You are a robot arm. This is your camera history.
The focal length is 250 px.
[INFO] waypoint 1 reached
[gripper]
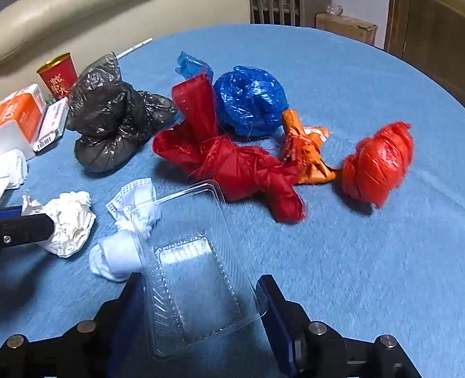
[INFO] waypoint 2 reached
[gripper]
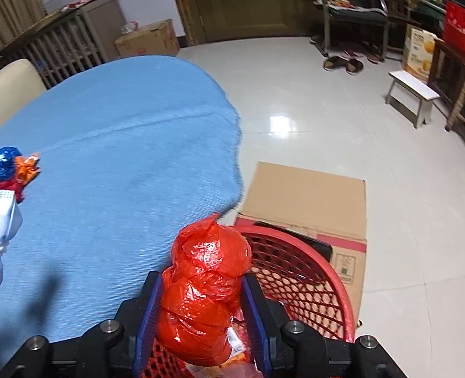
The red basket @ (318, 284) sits 9.7 inches from the camera.
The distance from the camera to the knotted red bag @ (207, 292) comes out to 3.8 inches.
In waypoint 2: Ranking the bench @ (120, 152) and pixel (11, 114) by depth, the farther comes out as pixel (11, 114).
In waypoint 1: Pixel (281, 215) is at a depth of 6.8 inches.
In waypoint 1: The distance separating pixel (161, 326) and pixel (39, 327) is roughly 4.0 inches.
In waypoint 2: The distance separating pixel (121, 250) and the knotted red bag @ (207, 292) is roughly 6.1 inches.
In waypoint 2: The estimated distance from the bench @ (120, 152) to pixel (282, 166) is 11.5 inches.
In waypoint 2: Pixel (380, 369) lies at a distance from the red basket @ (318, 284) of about 8.1 inches.
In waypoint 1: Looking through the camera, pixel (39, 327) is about 5.0 inches away.
